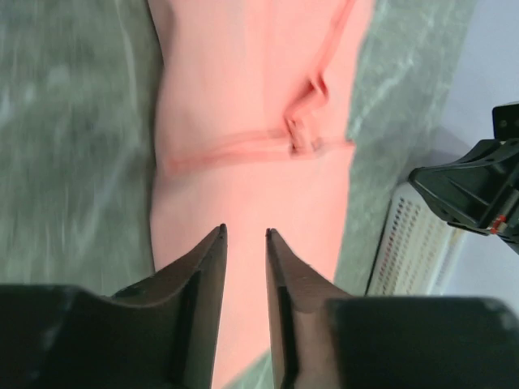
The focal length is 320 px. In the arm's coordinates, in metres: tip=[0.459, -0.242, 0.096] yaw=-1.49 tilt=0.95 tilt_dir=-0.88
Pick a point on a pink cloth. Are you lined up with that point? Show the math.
Pink cloth: at (255, 156)
Spot straight below the gripper: (174, 200)
Gap right in the picture ≈ 0.060 m
Gap up in the picture ≈ 0.016 m
Picture right, in the arm's axes = (cos(yaw), sin(yaw)) = (cos(-1.49), sin(-1.49)) = (0.081, -0.997)
Picture up, in the arm's axes = (-sin(yaw), cos(yaw)) = (0.997, 0.081)
Move = gap right · picture right + gap up · picture up = 0.060 · (0.081, -0.997) + 0.016 · (0.997, 0.081) = (0.021, -0.059) m
Target = tip + move = (0.459, -0.242) + (0.021, -0.059) = (0.480, -0.301) m
Distance to move = √(0.021² + (-0.059)²) = 0.063 m
Lined up (within 0.02 m)? 0.063 ≥ 0.02, so no
